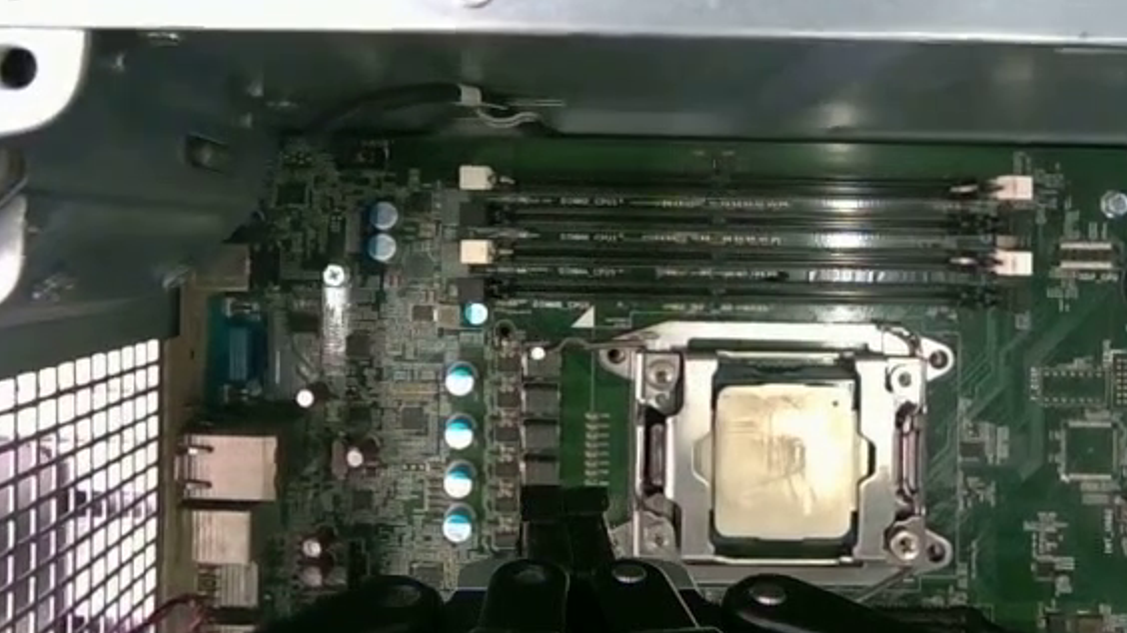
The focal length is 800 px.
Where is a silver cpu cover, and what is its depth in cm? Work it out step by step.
Pixel: (780, 432)
Edge pixels: (634, 451), (924, 456)
Apparent span = √((924 - 634)² + (456 - 451)²) = 290 px
Real span ≈ 8.2 cm
Distance from the camera = focal length · real span / apparent span = 800 · 8.2 / 290 = 22.6 cm
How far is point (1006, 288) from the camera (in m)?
0.217
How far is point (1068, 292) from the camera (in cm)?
23.0
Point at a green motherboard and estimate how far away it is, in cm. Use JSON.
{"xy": [446, 288], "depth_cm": 23.1}
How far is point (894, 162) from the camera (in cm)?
22.9
